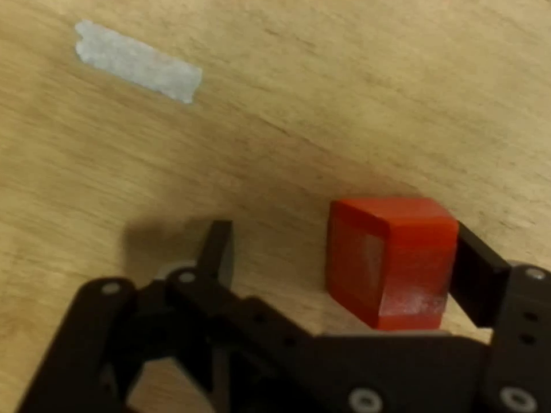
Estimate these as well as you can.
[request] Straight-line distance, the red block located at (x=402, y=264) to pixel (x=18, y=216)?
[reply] That's roughly 12.9 centimetres.
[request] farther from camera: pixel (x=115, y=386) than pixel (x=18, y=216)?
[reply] No
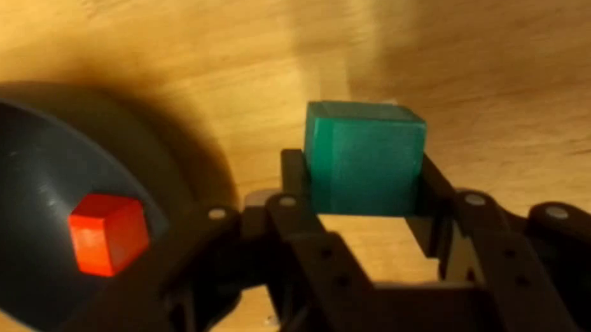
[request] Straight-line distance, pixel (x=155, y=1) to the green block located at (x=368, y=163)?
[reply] That's roughly 14.0 centimetres.
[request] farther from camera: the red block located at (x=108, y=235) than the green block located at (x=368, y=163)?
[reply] Yes
